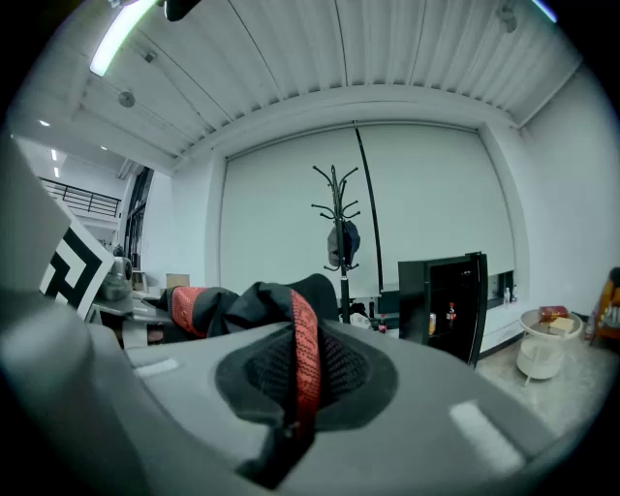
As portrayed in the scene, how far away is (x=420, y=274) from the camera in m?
0.65

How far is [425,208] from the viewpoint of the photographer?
1114 mm

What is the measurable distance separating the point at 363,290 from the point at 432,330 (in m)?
0.62

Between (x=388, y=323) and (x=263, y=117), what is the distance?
2.58m

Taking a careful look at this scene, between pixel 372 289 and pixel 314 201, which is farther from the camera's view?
pixel 314 201

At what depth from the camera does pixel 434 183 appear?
1.11 meters

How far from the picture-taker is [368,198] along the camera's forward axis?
124.8 centimetres

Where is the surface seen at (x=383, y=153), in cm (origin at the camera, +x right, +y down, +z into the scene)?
(73.6, -94.2, 125.6)

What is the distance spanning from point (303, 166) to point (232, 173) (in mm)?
985

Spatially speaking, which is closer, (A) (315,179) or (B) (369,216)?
(B) (369,216)

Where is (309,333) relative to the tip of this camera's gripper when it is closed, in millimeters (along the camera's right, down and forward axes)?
(6, 8, -14)

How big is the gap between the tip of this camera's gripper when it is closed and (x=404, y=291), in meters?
0.99

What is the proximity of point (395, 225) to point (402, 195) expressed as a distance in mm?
303

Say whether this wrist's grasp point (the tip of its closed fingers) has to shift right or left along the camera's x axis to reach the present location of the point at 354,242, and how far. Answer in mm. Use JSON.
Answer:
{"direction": "right", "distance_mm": 258}

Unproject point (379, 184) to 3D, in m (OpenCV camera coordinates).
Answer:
(0.641, -0.575, 1.238)

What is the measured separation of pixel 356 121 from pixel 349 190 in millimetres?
897

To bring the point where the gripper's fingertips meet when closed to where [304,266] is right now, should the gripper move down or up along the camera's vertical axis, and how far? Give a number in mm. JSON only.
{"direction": "down", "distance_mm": 139}

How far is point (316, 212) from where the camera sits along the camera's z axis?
1.35m

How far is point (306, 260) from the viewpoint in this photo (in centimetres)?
132.0

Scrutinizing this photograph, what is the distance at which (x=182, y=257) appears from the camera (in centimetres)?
150.4

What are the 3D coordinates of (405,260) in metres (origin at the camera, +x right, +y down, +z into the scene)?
(0.810, 0.122, 1.122)

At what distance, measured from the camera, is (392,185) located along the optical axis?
1.21m

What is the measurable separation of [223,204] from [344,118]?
5.827 ft

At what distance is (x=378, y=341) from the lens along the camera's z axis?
69mm
